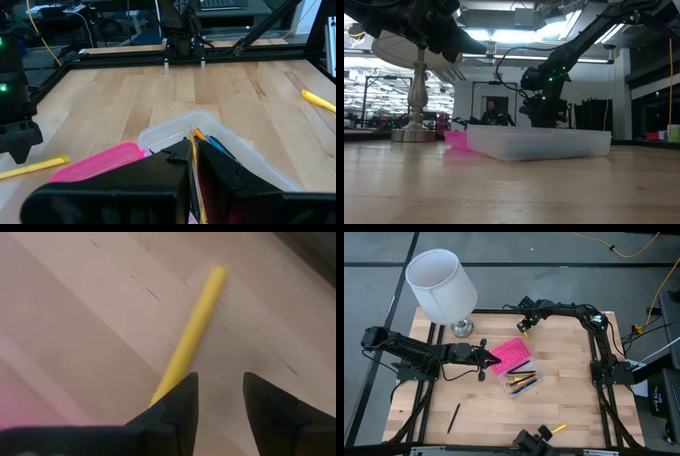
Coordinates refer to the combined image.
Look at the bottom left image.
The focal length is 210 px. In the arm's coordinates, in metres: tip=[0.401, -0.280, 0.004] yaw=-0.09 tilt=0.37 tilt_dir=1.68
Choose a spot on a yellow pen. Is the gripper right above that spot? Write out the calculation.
Yellow pen: pixel (188, 335)
Spot straight below the gripper: (218, 382)
Gap right in the image ≈ -0.016 m
Gap up in the image ≈ 0.026 m
Image right, in the arm's axes = (cos(yaw), sin(yaw)) = (cos(-0.09), sin(-0.09)) = (0.996, -0.090)
Image up, in the arm's axes = (-sin(yaw), cos(yaw)) = (0.090, 0.996)
Move = gap right * image right + gap up * image up = -0.016 * (0.996, -0.090) + 0.026 * (0.090, 0.996) = (-0.014, 0.027) m
Goal = tip + move = (0.401, -0.280) + (-0.014, 0.027) = (0.387, -0.253) m
Length of the move = sqrt((-0.014)^2 + 0.027^2) = 0.030 m
Lined up (within 0.02 m)? 0.030 >= 0.02, so no
